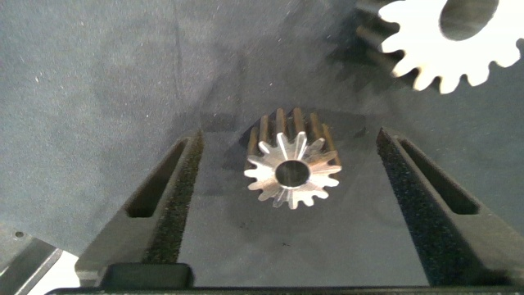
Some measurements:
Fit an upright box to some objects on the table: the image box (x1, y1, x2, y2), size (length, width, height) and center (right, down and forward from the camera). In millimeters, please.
1. small metal gear: [244, 108, 341, 209]; [39, 39, 27]; [13, 4, 124] mm

